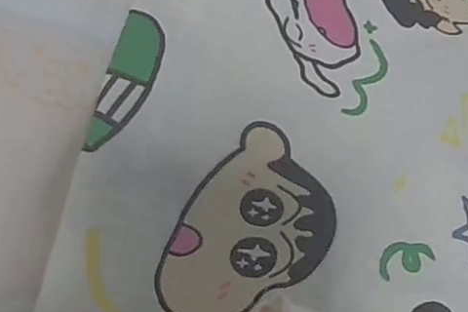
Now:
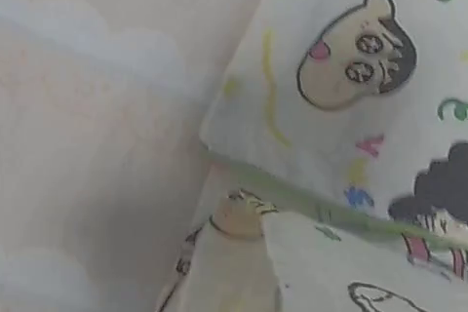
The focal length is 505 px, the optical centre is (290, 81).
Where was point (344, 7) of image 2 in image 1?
[211, 161]
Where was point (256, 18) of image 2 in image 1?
[68, 214]
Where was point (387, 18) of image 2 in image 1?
[281, 160]
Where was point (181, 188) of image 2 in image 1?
out of view
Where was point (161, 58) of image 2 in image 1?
out of view
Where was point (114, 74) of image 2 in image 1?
out of view
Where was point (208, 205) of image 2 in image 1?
out of view
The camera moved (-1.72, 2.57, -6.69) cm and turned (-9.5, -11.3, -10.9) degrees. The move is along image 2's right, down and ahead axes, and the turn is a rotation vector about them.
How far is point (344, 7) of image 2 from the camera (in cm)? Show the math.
Same point in image 1: (211, 161)
Lens distortion: small
Corrected for the turn = (211, 161) rotated by (9.5, 11.3, 10.9) degrees = (306, 70)
Disparity in y = 70 - 7 = 63 px
Pixels from centre = 70 - 81 = -11 px
Depth = (focal length × move down - pixels from centre × move ahead) / disparity = (505 × 2.57 - (-11) × (-6.69)) / 63 = (1297.85 - 73.59) / 63 = 1224.26 / 63 = 19.4 cm
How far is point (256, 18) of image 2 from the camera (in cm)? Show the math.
Same point in image 1: (68, 214)
Lens distortion: too large to triangulate
Depth by eye ≈ 17.6 cm
